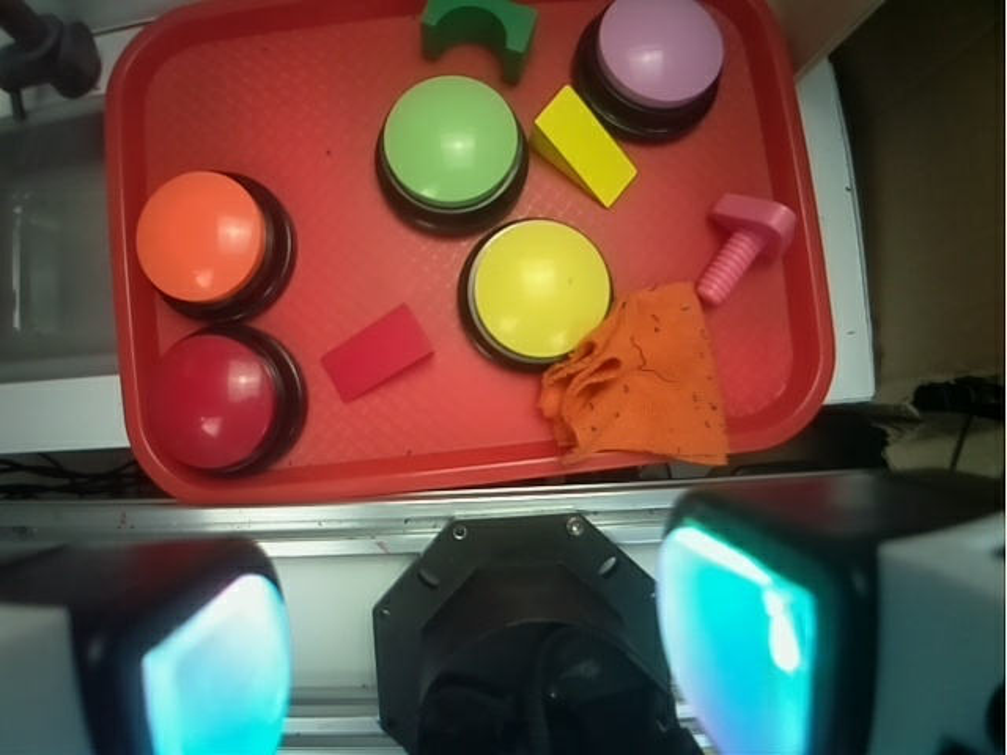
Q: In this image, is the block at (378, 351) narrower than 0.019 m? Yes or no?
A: no
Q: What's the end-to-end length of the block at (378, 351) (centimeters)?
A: I'd guess 6.1 cm.
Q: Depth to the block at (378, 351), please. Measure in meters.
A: Around 0.294 m.
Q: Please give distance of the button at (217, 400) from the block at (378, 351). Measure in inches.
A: Close to 3.4 in.
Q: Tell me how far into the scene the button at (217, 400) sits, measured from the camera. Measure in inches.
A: The depth is 10.4 in.
